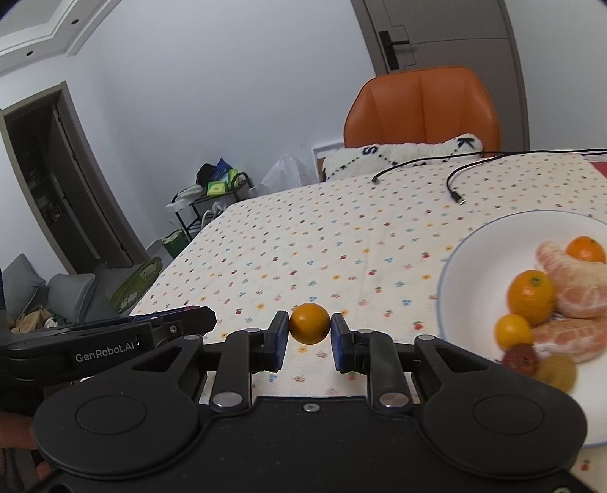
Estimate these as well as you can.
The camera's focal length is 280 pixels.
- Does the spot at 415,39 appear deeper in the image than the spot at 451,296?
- Yes.
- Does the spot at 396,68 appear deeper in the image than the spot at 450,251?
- Yes.
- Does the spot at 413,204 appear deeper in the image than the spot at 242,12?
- No.
